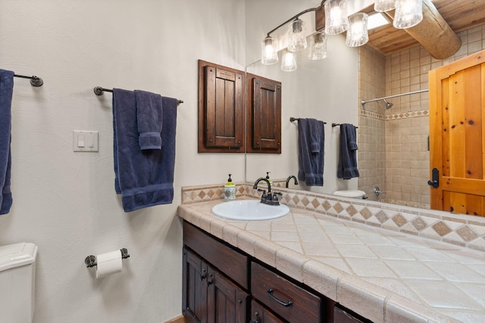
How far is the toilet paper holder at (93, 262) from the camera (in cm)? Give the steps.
Edges: (84, 263), (128, 252)
Actual size ~ 23.4 cm
Size in the image = sqrt((128 - 84)**2 + (263 - 252)**2) = 45 px
Focal length ~ 220 px
Distance from the camera = focal length * actual size / size in the image = 220 * 23.4 / 45 = 114.4 cm
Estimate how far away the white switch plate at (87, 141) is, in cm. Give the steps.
Edges: (73, 141), (98, 141)
Actual size ~ 13.5 cm
Size in the image = 98 - 73 = 25 px
Distance from the camera = focal length * actual size / size in the image = 220 * 13.5 / 25 = 118.8 cm
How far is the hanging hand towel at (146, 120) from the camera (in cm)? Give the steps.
Edges: (148, 91), (151, 150)
Actual size ~ 32.2 cm
Size in the image = sqrt((151 - 148)**2 + (150 - 91)**2) = 59 px
Distance from the camera = focal length * actual size / size in the image = 220 * 32.2 / 59 = 120.1 cm
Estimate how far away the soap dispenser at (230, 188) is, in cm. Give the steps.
Edges: (229, 173), (229, 200)
Actual size ~ 19.2 cm
Size in the image = 200 - 173 = 27 px
Distance from the camera = focal length * actual size / size in the image = 220 * 19.2 / 27 = 156.4 cm
